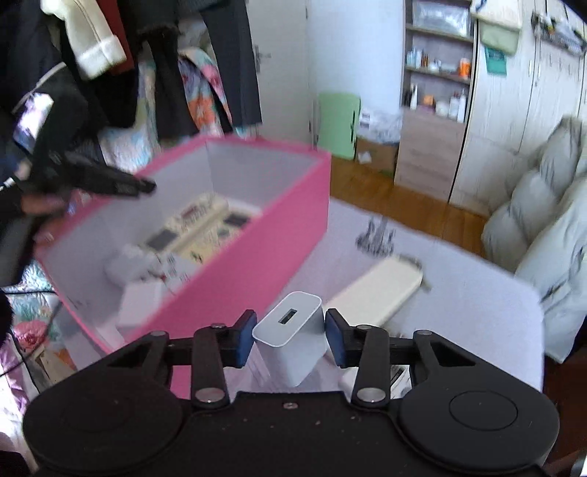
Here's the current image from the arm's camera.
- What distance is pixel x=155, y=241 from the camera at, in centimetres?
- approximately 33.0 centimetres
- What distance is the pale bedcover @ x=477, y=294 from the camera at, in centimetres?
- approximately 26.7 centimetres
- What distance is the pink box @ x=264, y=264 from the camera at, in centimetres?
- approximately 22.7 centimetres
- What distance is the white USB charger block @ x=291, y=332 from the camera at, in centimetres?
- approximately 11.5 centimetres
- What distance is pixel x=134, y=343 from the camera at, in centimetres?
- approximately 7.9 centimetres
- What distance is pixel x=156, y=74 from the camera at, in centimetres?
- approximately 76.8 centimetres
